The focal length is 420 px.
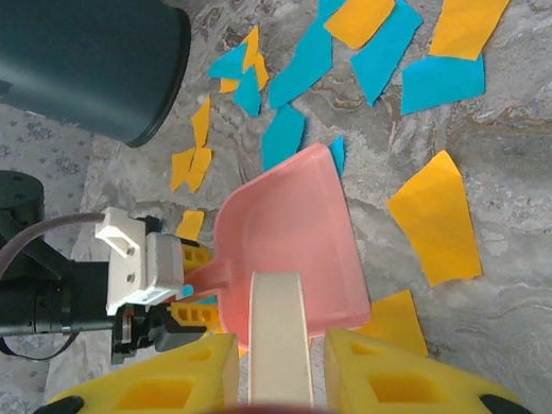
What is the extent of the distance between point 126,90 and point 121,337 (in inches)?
14.13

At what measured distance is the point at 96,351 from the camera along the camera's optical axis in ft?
2.006

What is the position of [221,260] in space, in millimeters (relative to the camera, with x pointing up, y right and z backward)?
(-47, -48, -364)

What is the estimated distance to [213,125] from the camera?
0.484m

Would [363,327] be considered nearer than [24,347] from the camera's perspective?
Yes

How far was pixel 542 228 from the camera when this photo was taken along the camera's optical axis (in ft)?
0.686

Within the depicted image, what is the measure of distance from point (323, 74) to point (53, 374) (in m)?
0.707

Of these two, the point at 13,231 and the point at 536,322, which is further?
the point at 13,231

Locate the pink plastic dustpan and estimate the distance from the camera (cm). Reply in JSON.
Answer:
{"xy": [291, 246], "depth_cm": 34.2}

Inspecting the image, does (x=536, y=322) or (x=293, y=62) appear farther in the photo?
(x=293, y=62)

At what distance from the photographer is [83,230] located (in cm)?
77.7

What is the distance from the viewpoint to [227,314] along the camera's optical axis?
0.351 meters

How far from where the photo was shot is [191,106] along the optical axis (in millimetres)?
538

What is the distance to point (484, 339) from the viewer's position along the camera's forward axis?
0.220m

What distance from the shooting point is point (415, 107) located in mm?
279

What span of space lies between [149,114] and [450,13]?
434 millimetres

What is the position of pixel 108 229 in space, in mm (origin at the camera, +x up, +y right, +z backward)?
(-15, -114, -282)

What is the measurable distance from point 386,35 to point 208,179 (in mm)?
246
